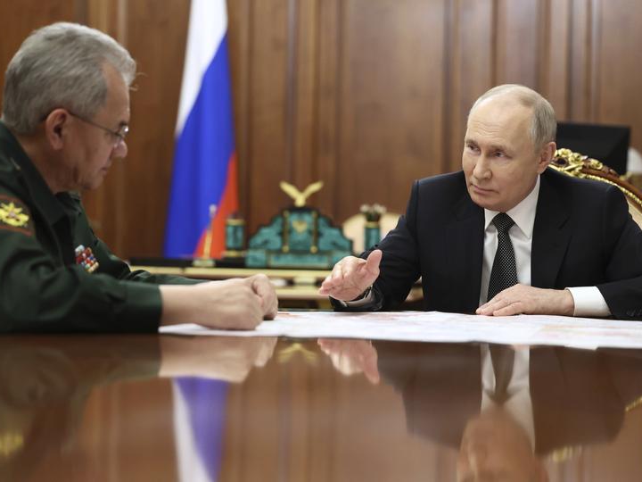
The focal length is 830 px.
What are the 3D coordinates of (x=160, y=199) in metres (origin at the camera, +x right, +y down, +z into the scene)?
(-1.32, -0.34, 6.91)

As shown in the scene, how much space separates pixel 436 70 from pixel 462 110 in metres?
0.40

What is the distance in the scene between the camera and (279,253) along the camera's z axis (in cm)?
500

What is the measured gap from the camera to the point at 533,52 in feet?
22.1

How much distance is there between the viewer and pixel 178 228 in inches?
258

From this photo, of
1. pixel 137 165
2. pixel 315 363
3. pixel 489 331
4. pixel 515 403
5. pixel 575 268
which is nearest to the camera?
pixel 515 403

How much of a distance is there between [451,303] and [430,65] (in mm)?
4712

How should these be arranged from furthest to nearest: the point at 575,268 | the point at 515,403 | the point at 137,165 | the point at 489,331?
the point at 137,165
the point at 575,268
the point at 489,331
the point at 515,403

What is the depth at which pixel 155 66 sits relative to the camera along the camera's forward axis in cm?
680

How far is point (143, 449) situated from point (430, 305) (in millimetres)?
1947

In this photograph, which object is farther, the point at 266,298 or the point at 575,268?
the point at 575,268

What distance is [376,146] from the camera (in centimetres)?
698

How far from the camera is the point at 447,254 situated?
252cm

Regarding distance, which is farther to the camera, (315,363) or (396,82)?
(396,82)

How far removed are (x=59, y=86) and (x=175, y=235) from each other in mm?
4933

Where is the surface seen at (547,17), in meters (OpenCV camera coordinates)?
(1.81, -1.79, 6.68)

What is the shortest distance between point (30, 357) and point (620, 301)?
5.22ft

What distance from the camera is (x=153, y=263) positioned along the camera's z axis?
5.26 metres

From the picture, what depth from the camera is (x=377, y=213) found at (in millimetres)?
5420

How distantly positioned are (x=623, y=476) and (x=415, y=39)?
656cm

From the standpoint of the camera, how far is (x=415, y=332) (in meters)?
1.60

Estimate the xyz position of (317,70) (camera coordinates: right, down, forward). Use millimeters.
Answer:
(-26, -1430, 6985)
